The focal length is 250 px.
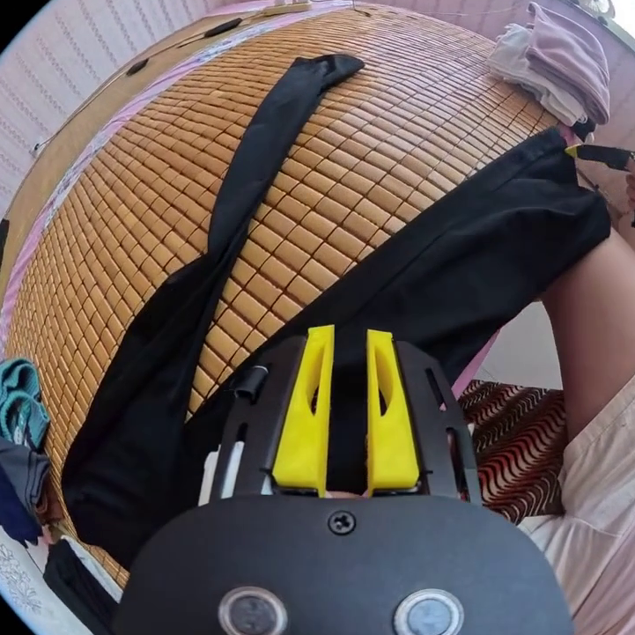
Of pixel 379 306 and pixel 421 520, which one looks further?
pixel 379 306

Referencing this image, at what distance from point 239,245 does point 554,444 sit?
447mm

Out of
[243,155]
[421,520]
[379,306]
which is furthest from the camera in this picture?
[243,155]

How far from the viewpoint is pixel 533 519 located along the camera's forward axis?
5.61 inches

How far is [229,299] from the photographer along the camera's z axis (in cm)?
23.2

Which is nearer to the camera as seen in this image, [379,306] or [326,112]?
[379,306]

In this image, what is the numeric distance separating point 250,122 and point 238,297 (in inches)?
10.44

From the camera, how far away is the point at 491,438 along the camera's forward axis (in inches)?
11.45

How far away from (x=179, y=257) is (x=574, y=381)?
46.6 cm

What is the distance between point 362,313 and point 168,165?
1.199 feet

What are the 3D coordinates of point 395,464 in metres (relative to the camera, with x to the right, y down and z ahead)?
(0.021, 0.041, 0.060)

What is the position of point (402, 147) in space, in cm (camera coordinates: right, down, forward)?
(9.5, -20.9, 24.9)

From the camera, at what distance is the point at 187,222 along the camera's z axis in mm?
266

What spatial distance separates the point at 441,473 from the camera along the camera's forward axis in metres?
0.055

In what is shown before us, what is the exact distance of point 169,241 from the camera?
264 millimetres

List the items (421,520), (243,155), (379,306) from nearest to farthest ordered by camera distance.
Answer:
(421,520) → (379,306) → (243,155)

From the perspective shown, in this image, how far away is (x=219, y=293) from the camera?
0.758 ft

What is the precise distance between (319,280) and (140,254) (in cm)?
23.7

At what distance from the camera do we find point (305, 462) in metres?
0.063

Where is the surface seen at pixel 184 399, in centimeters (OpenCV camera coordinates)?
(-12.8, 7.5, 21.3)

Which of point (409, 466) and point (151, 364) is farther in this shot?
point (151, 364)

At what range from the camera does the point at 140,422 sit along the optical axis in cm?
21.1

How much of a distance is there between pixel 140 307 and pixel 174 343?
0.081 meters
